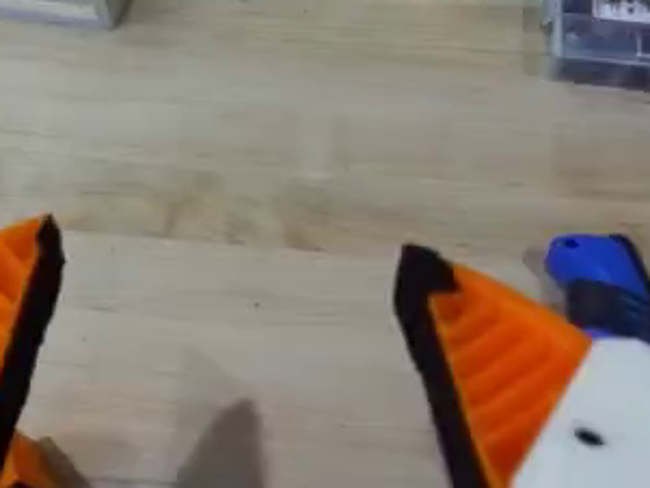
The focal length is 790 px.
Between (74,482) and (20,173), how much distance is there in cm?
18.3

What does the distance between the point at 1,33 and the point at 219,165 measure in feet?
0.588

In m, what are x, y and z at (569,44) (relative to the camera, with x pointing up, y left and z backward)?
(0.114, -0.137, -0.466)

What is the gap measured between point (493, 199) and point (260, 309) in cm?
14.6

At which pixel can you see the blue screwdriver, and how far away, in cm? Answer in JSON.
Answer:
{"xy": [601, 273], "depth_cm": 40.5}

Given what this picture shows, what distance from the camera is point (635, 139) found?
480 mm

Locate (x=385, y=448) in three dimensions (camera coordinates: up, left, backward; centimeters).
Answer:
(-10.0, -2.8, -39.9)

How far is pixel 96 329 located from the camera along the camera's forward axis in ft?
1.360

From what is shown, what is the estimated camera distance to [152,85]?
482 mm

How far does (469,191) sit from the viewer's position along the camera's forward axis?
0.460 meters

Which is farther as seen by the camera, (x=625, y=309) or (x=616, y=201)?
(x=616, y=201)

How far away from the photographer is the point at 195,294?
1.397 feet

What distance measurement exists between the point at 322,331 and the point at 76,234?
5.87 inches

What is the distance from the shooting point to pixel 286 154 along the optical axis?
46.5cm

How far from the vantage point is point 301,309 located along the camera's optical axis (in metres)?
0.426

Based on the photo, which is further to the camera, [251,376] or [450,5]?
[450,5]

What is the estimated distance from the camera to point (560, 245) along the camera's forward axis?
41.4 cm
